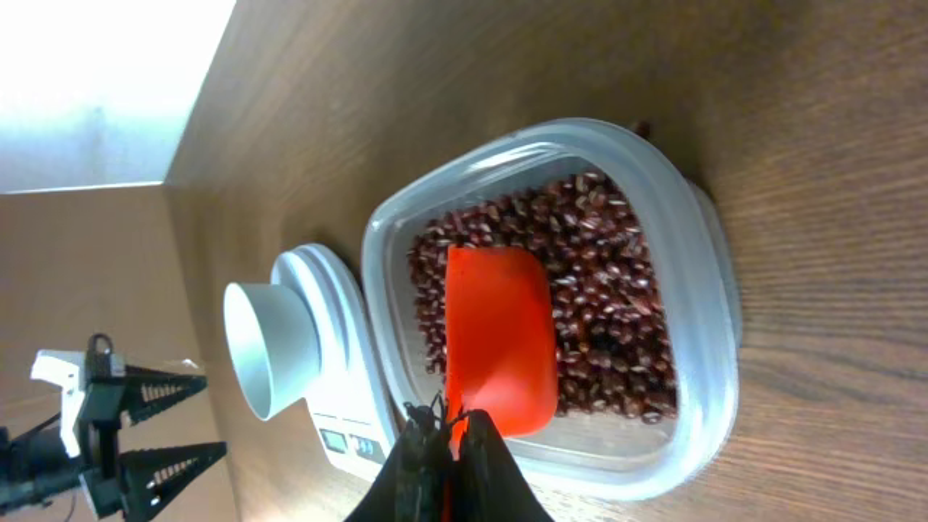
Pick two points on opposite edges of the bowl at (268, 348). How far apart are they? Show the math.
Physical span ~ 10.1 cm
Edge pixels: (259, 285), (289, 405)
Apparent span = sqrt((289 - 259)**2 + (405 - 285)**2) = 124 px
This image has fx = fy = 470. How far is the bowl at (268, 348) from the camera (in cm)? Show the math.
Depth = focal length * physical span / apparent span = 470 * 10.1 / 124 = 38.3 cm
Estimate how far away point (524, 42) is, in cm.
22.9
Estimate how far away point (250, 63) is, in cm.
52.5
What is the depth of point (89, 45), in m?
0.55
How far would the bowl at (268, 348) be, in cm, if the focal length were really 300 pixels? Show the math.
Depth = focal length * physical span / apparent span = 300 * 10.1 / 124 = 24.4 cm
